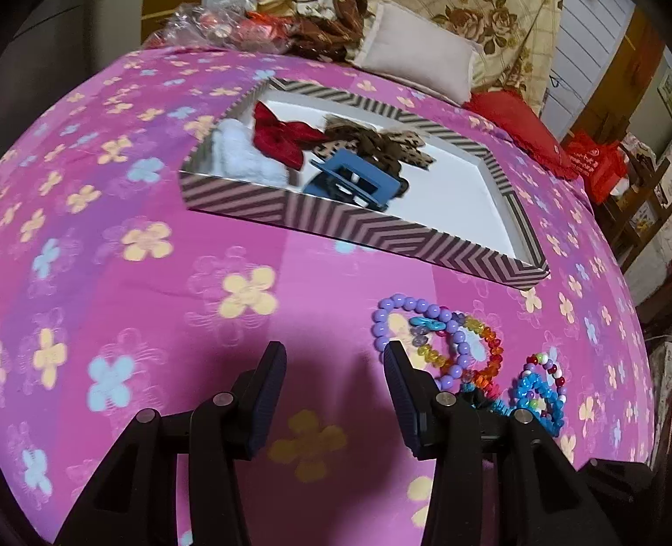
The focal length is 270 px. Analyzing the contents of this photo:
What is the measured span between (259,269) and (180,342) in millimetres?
70

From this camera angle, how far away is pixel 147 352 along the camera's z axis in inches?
4.87

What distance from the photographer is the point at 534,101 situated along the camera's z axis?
680 millimetres

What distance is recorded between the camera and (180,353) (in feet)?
0.43

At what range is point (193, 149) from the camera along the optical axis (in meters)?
0.17

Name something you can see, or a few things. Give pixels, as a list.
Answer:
- purple bead bracelet (406, 308)

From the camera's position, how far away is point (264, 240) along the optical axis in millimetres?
186

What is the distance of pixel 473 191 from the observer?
0.30 metres

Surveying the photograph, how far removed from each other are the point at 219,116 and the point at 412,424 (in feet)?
1.15

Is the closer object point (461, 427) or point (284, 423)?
point (461, 427)

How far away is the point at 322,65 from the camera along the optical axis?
490 mm

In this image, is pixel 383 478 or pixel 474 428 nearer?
pixel 474 428

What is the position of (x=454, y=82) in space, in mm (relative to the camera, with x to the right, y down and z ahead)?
(387, -627, 656)

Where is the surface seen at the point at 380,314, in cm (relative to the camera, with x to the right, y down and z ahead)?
(2.9, 2.7, 17.0)

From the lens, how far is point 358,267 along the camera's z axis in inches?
7.59

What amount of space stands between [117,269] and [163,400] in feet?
0.32

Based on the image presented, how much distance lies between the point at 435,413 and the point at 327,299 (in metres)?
0.11

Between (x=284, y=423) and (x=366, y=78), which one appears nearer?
(x=284, y=423)
